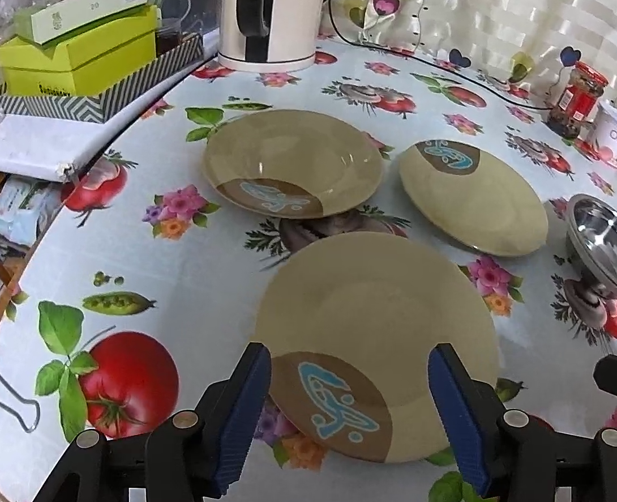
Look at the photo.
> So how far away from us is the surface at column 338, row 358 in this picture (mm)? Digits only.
190
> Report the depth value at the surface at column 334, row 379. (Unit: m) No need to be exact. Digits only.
0.18
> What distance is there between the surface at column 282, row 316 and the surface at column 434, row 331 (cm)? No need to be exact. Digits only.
9
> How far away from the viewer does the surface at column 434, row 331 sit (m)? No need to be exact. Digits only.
0.20
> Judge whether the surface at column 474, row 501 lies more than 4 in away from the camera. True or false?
true
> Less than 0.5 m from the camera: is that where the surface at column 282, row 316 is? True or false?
true
